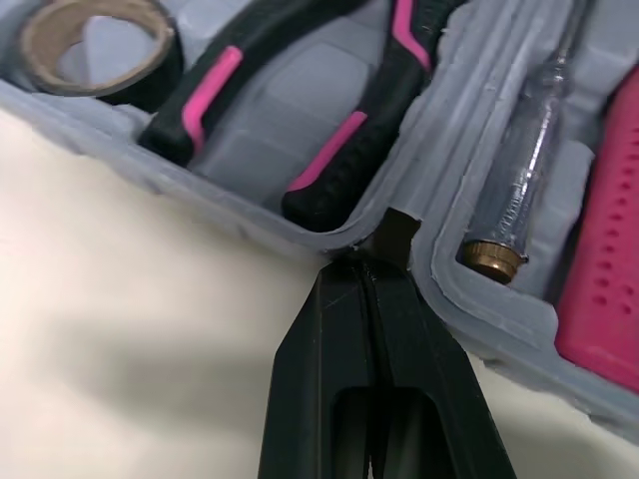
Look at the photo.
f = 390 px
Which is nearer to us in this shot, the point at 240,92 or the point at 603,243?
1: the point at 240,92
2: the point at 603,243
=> 2
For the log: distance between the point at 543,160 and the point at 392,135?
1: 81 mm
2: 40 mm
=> 2
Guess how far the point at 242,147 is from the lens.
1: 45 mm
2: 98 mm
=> 2
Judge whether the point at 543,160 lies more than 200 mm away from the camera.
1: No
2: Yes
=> 1
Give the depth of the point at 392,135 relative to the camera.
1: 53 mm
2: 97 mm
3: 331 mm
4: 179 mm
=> 2
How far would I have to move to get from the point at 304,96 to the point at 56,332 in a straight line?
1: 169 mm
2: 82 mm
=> 2
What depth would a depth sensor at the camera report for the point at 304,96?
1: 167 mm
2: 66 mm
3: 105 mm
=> 3
